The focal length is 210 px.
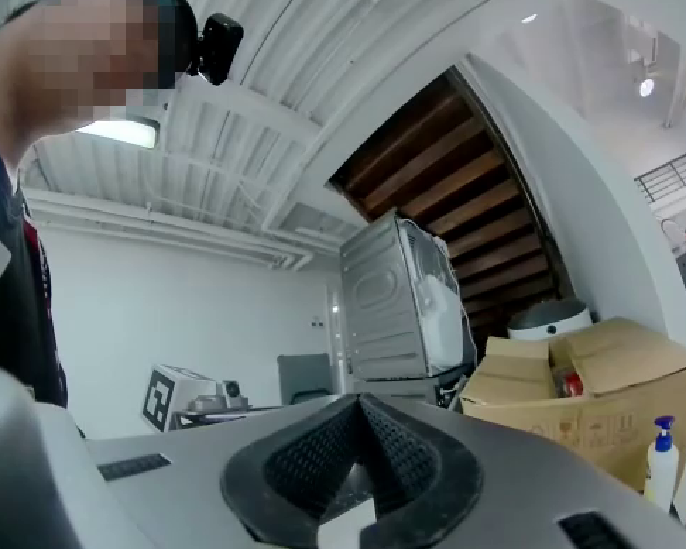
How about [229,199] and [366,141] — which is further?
[229,199]

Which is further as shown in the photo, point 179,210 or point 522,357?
point 179,210

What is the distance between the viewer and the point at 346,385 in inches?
97.67

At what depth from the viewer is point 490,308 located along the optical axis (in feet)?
6.480

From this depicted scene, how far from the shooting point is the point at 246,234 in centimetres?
216.4

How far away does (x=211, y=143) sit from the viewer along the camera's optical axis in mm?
1438

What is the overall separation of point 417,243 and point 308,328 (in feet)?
6.364

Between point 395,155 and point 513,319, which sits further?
point 395,155

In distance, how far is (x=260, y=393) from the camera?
196.7 centimetres

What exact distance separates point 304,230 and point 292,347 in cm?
132.4

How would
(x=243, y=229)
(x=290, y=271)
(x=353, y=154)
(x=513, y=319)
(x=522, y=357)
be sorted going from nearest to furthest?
(x=522, y=357), (x=513, y=319), (x=353, y=154), (x=243, y=229), (x=290, y=271)

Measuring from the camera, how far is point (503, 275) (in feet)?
5.736

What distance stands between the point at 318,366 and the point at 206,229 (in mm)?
1848

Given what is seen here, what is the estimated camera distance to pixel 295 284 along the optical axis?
2758 millimetres

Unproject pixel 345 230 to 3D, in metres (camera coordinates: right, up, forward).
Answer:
(0.021, 0.516, 2.502)

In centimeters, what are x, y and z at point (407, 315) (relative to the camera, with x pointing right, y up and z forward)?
(28.2, -18.1, 90.0)

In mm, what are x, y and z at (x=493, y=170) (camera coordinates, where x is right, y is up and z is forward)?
(1058, 774, 1238)

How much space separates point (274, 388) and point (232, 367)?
0.489 meters

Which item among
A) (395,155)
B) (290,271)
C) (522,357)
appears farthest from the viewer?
(290,271)

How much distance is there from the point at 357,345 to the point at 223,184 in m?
1.860

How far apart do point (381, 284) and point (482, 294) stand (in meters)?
1.627

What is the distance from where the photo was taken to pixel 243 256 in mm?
2371

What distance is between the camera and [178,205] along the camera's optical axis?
6.334 ft
